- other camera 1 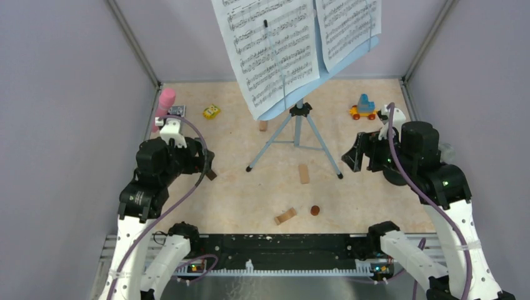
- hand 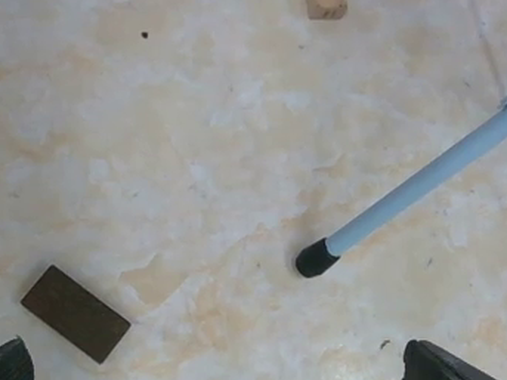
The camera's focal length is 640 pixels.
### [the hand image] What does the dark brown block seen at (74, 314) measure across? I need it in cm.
3.0

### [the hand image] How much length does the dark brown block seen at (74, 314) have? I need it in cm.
6.0

